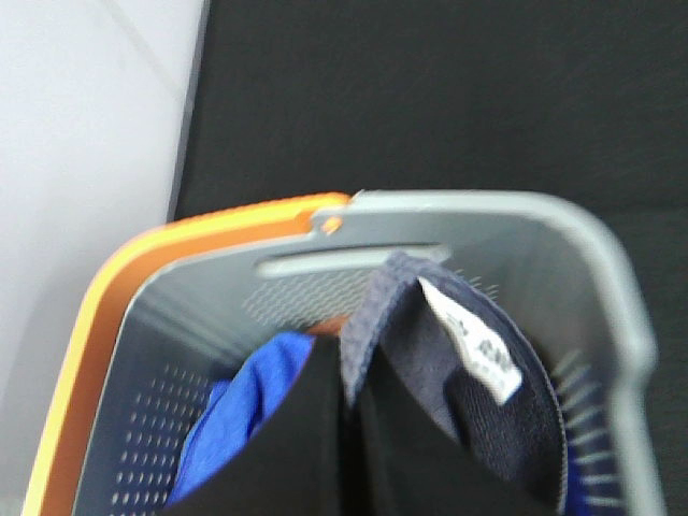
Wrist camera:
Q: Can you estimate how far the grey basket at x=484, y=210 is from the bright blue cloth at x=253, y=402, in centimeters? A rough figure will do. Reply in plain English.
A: The actual distance between the bright blue cloth at x=253, y=402 and the grey basket at x=484, y=210 is close to 20 centimeters.
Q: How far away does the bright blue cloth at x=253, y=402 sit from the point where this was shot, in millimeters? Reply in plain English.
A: The distance between the lens and the bright blue cloth at x=253, y=402 is 355 millimeters.
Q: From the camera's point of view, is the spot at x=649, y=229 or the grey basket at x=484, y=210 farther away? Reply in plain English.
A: When the grey basket at x=484, y=210 and the spot at x=649, y=229 are compared by camera distance, the farther is the spot at x=649, y=229.
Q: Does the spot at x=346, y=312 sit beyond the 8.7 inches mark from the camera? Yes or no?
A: yes
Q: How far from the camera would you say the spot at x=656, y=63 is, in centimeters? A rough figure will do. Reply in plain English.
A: Along the camera's viewing axis, the spot at x=656, y=63 is 49 centimeters out.
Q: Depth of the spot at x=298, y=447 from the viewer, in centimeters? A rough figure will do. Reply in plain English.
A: In camera coordinates, the spot at x=298, y=447 has a depth of 7 centimeters.
